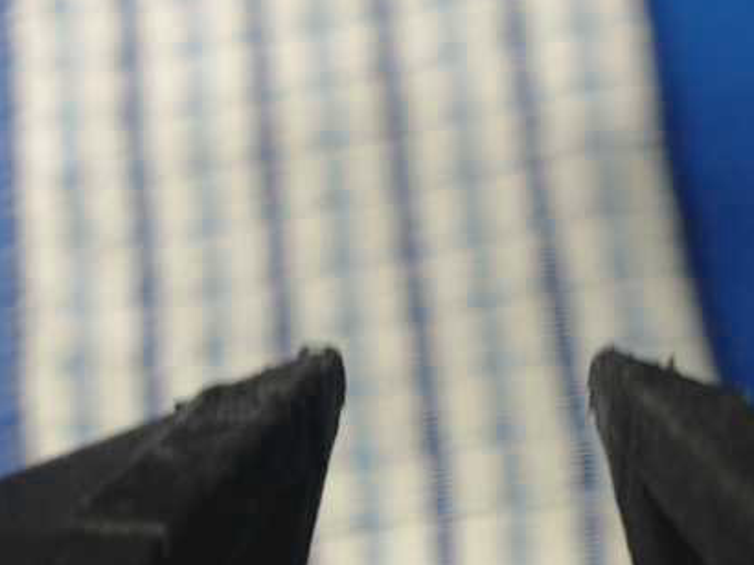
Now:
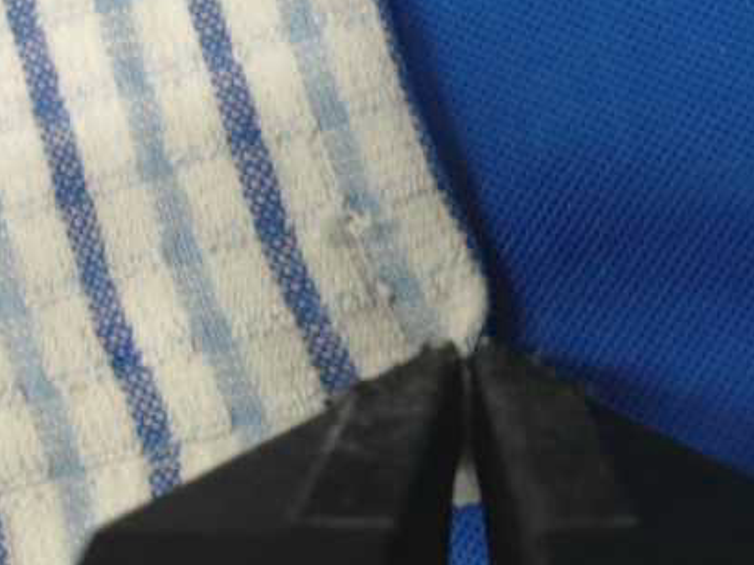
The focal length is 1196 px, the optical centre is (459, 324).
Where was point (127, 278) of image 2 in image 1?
[454, 376]
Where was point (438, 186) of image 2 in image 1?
[699, 331]
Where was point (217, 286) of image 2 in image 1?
[522, 388]
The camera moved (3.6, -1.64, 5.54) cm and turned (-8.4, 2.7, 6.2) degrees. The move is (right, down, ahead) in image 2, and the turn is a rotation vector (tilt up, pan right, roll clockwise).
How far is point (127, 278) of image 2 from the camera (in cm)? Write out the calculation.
Same point in image 1: (454, 376)
Lens distortion: small
Corrected for the turn = (454, 376) rotated by (8.4, -2.7, -6.2) degrees = (394, 204)
Parallax in x = 394 - 127 = 267 px
Pixels from centre = 394 - 459 = -65 px
Depth = (focal length × move right - pixels from centre × move ahead) / parallax = (1196 × 3.6 - (-65) × 5.54) / 267 = (4305.6 - (-360.1)) / 267 = 4665.7 / 267 = 17.5 cm
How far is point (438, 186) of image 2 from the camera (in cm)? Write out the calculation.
Same point in image 1: (699, 331)
Lens distortion: small
Corrected for the turn = (699, 331) rotated by (8.4, -2.7, -6.2) degrees = (633, 132)
Parallax in x = 633 - 438 = 195 px
Pixels from centre = 633 - 459 = 174 px
Depth = (focal length × move right - pixels from centre × move ahead) / parallax = (1196 × 3.6 - 174 × 5.54) / 195 = (4305.6 - 963.96) / 195 = 3341.64 / 195 = 17.1 cm
